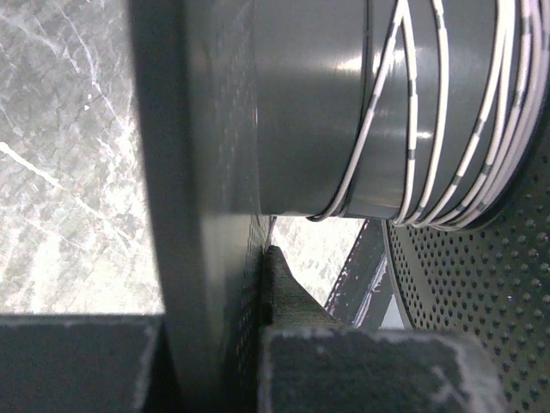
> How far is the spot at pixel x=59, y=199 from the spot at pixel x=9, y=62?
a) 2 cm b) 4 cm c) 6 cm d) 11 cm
d
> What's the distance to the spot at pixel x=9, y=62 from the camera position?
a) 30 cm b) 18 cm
a
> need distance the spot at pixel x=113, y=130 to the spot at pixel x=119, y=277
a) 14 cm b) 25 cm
a
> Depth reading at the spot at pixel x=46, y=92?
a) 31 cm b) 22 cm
a
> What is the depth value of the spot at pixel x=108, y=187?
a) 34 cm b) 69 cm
a
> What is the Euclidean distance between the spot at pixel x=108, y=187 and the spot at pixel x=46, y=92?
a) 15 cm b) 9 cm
b
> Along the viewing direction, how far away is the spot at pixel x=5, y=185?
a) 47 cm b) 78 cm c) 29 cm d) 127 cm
c
